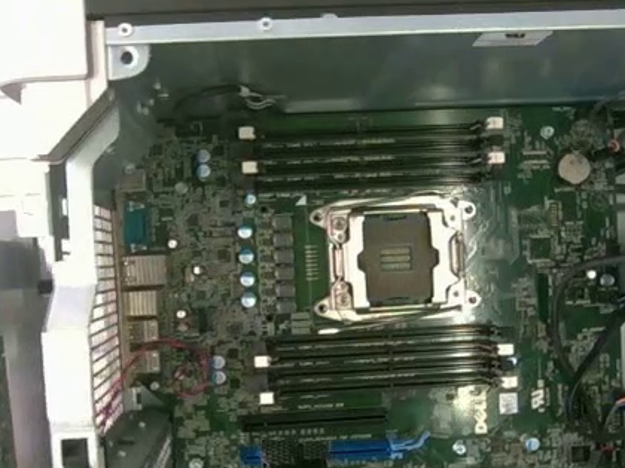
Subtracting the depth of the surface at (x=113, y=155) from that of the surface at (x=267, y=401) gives 0.09 meters.
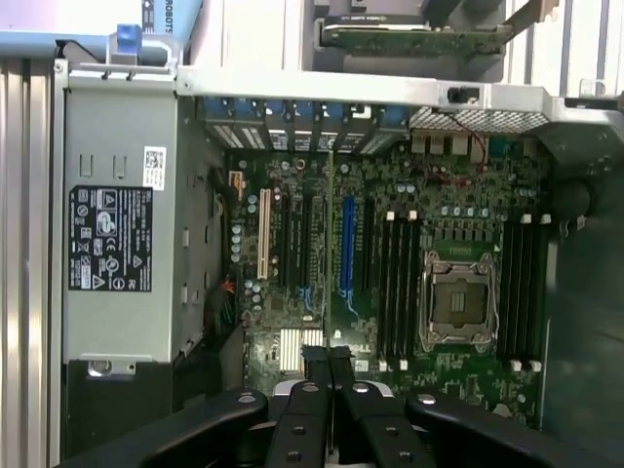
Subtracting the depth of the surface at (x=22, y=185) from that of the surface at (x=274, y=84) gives -0.16 meters.
